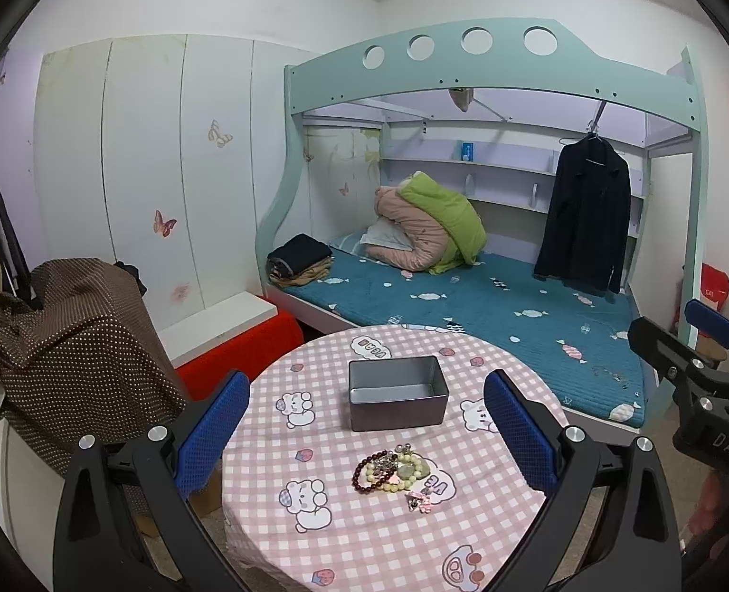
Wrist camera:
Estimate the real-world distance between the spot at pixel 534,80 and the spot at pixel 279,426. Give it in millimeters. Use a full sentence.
Measured in 3D, the distance from the spot at pixel 534,80 to the spot at pixel 279,426 is 1132 mm.
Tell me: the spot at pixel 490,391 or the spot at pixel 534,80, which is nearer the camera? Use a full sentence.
Of the spot at pixel 490,391 and the spot at pixel 534,80, the shallower in depth is the spot at pixel 490,391.
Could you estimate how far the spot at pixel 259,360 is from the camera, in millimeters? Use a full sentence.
The image puts the spot at pixel 259,360 at a depth of 1304 mm.
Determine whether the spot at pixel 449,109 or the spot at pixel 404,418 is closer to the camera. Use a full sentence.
Weighing the spot at pixel 449,109 against the spot at pixel 404,418 for camera distance, the nearer is the spot at pixel 404,418.
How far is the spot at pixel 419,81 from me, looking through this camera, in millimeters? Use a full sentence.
From the viewpoint of this photo, the spot at pixel 419,81 is 872 mm away.
